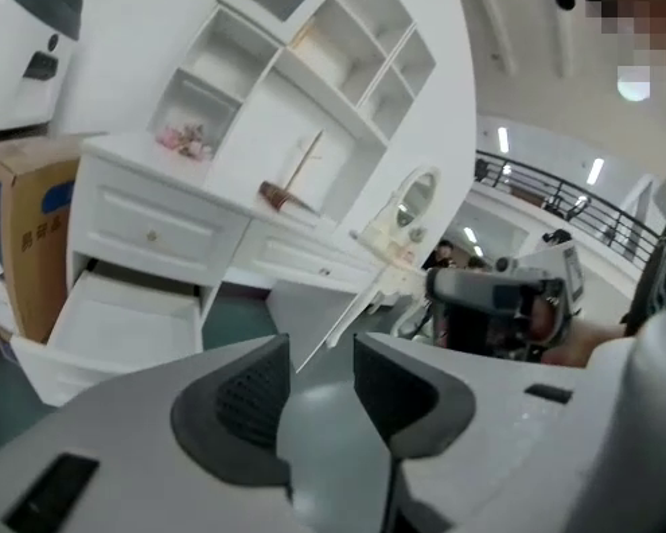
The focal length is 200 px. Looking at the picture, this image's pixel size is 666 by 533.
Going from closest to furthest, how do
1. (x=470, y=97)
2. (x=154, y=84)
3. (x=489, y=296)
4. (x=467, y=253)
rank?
1. (x=489, y=296)
2. (x=154, y=84)
3. (x=470, y=97)
4. (x=467, y=253)

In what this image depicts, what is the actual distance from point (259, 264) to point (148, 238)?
284 mm

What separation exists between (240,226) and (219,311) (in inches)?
35.06

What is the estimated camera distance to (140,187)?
0.915ft

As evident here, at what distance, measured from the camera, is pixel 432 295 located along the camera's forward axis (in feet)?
0.532

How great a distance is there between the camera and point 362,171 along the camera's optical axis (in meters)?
1.066

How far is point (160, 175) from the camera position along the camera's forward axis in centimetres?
28.9

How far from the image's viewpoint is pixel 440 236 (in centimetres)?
245.1

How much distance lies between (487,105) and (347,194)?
543.3cm

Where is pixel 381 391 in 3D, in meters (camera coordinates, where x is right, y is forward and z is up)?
(0.024, 0.093, -0.061)

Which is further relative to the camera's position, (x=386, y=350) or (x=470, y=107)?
(x=470, y=107)

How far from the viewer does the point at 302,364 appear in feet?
3.572

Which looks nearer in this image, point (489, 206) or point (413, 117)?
point (413, 117)

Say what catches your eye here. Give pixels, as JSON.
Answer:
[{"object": "drawer", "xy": [127, 319]}]

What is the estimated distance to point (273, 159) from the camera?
2.971 feet

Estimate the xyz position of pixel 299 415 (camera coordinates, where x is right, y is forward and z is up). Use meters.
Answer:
(-0.159, 0.937, -0.771)

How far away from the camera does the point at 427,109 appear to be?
1.211 m

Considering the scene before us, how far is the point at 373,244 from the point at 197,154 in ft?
4.028
